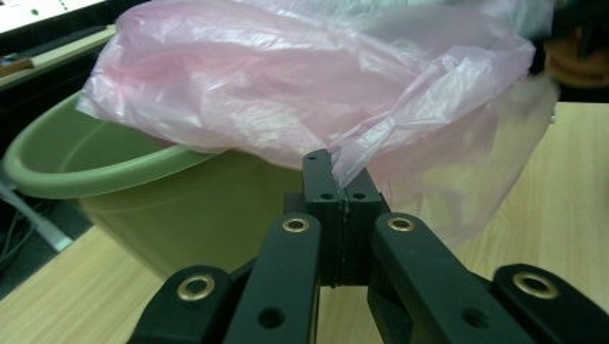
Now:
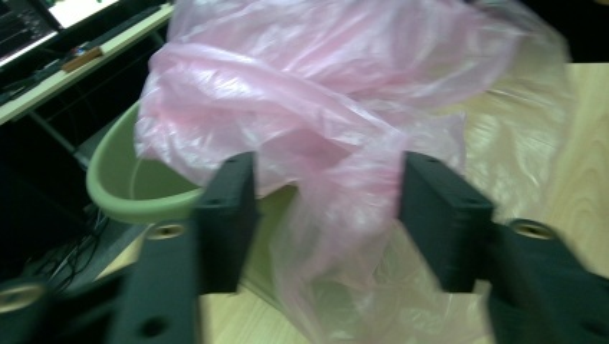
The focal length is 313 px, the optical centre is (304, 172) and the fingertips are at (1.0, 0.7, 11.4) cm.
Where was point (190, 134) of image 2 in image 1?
[146, 90]
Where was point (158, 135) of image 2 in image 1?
[114, 94]
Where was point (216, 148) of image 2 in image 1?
[171, 104]
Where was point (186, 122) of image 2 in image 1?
[142, 79]
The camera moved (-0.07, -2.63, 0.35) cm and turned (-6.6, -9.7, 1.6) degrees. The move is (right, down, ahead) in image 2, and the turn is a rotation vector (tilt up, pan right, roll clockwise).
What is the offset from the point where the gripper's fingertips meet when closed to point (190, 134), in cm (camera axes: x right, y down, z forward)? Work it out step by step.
Match in image 1: (146, 90)
Lens distortion: small
Corrected for the turn = (146, 90) rotated by (6.6, 9.7, -1.6) degrees = (201, 61)
Parallax in y = 61 - 134 = -73 px
Pixels from centre = 61 - 172 = -111 px
Depth = (focal length * move down - pixels from centre * move ahead) / parallax = (313 * (-2.63) - (-111) * 0.35) / (-73) = (-823.19 - (-38.85)) / (-73) = -784.34 / (-73) = 10.7 cm
Right of the camera = (x - centre x) * depth / focal length = (190 - 304) * 10.7 / 313 = -3.9 cm
Down from the camera = (y - centre y) * depth / focal length = (134 - 172) * 10.7 / 313 = -1.3 cm
Offset = (right, down, depth) - fingertips = (-3.9, -1.3, 10.7) - (1.0, 0.7, 11.4) = (-4.9, -2.0, -0.7) cm
Would the fingertips close on that exact spot? no
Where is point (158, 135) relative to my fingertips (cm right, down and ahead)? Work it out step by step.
Match in image 1: (114, 94)
Lens distortion: small
Corrected for the turn = (114, 94) rotated by (6.6, 9.7, -1.6) degrees = (173, 67)
Parallax in y = 67 - 135 = -68 px
Pixels from centre = 67 - 172 = -105 px
Depth = (focal length * move down - pixels from centre * move ahead) / parallax = (313 * (-2.63) - (-105) * 0.35) / (-68) = (-823.19 - (-36.75)) / (-68) = -786.44 / (-68) = 11.6 cm
Right of the camera = (x - centre x) * depth / focal length = (158 - 304) * 11.6 / 313 = -5.4 cm
Down from the camera = (y - centre y) * depth / focal length = (135 - 172) * 11.6 / 313 = -1.4 cm
Offset = (right, down, depth) - fingertips = (-5.4, -1.4, 11.6) - (1.0, 0.7, 11.4) = (-6.4, -2.1, 0.2) cm
Would the fingertips close on that exact spot? no
